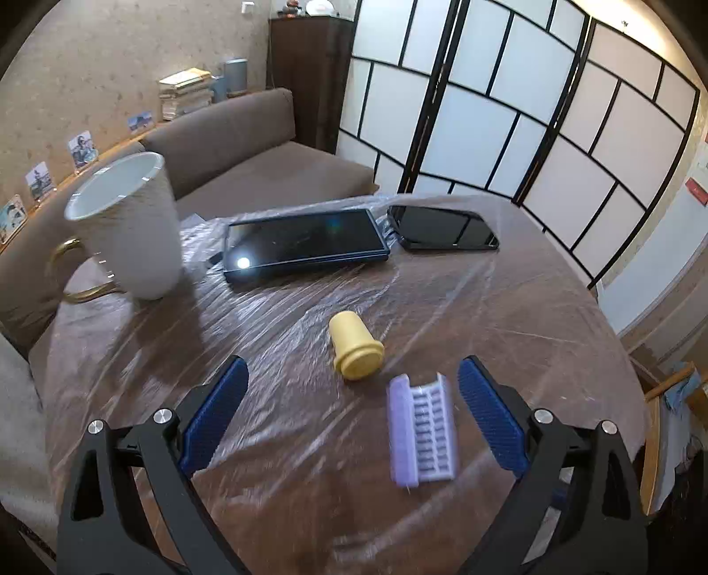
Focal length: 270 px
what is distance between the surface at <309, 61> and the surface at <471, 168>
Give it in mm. 1144
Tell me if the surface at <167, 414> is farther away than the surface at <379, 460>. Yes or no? no
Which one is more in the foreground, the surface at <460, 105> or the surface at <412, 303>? surface at <412, 303>
